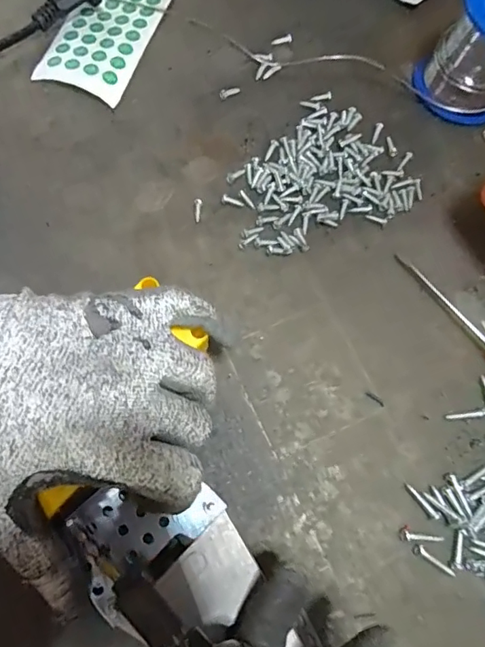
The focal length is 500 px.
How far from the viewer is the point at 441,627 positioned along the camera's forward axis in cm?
25.7

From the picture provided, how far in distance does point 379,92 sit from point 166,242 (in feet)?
0.585

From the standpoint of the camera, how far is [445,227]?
0.324 meters

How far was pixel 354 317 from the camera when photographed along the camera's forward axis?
0.978ft

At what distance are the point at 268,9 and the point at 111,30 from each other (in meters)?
0.111

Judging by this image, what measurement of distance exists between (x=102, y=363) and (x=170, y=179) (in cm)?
15.6

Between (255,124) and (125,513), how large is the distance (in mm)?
246

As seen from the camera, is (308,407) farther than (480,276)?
No

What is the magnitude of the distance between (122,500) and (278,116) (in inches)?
9.94

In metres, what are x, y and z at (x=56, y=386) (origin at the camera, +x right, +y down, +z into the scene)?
(-0.072, 0.024, 0.183)

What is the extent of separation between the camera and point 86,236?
0.291m

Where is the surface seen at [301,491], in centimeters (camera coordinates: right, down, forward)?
(2.9, 8.8, 26.7)

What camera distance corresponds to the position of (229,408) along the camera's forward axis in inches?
10.81

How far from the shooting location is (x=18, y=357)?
186 millimetres

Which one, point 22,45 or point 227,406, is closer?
point 227,406

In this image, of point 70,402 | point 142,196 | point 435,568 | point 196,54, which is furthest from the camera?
point 196,54

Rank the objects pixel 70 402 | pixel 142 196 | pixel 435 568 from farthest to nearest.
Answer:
1. pixel 142 196
2. pixel 435 568
3. pixel 70 402

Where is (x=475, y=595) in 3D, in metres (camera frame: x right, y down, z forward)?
(0.114, 0.136, 0.263)

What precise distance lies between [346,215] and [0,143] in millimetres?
219

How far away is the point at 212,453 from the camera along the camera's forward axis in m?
0.266

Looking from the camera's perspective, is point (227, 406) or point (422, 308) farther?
point (422, 308)

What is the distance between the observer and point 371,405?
286 mm

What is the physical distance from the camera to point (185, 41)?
336 millimetres
